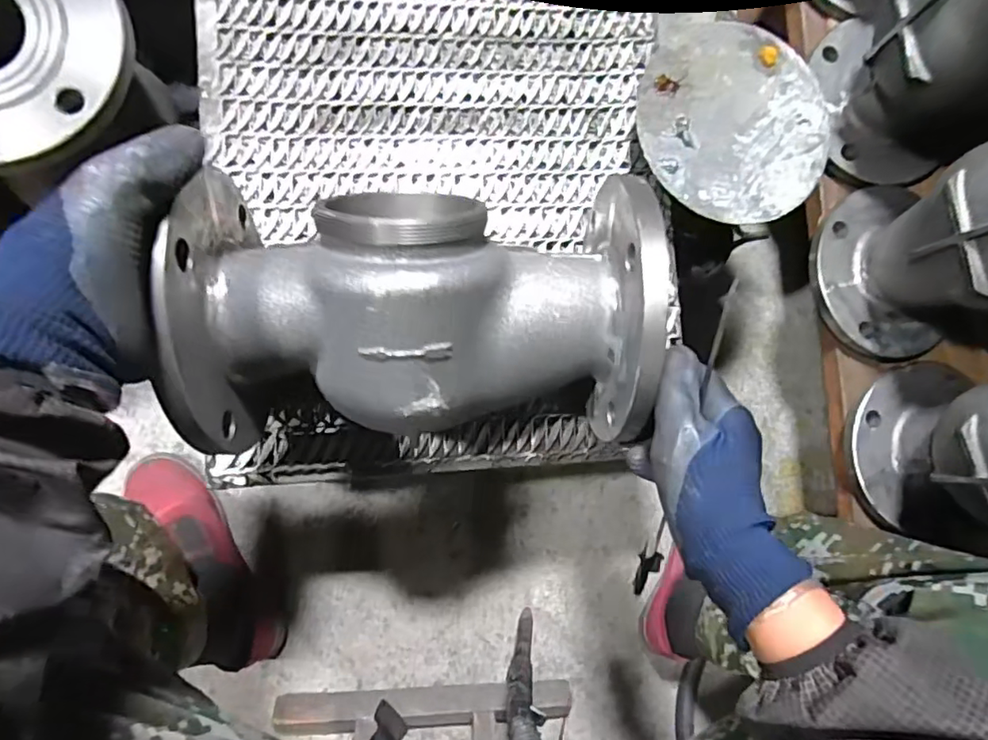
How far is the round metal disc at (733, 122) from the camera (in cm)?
47.4
